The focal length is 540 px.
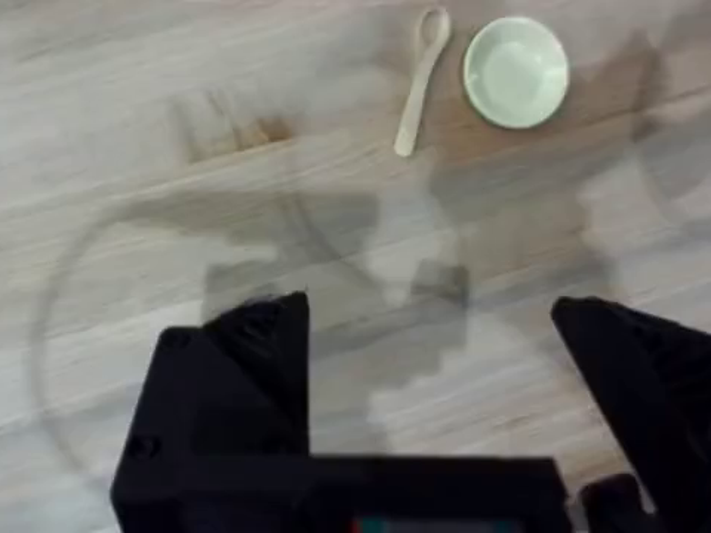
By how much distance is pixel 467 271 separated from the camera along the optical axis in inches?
16.12

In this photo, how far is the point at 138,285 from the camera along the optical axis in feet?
1.177

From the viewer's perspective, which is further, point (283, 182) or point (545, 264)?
point (545, 264)

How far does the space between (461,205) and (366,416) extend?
6.73 inches

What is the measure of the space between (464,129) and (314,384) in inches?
8.50

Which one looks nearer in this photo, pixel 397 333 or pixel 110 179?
pixel 110 179

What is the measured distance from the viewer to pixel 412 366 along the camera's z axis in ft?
1.321

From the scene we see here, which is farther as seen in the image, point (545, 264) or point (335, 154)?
point (545, 264)

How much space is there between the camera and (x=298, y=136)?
0.379 metres

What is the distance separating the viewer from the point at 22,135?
1.114 ft

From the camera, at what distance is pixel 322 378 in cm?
38.8

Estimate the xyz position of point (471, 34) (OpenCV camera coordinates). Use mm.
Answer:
(84, -169, 404)

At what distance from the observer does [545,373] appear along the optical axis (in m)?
0.426

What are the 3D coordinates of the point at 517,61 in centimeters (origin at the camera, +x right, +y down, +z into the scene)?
(11.8, -15.0, 40.9)

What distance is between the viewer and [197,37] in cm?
36.2

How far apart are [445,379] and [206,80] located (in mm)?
274

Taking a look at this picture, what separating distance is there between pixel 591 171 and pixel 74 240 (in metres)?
0.381

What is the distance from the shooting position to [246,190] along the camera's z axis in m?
0.372

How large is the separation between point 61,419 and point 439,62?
0.366 metres

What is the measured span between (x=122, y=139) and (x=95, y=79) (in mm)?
43

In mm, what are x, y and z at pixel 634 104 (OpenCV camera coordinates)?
(213, -125, 435)
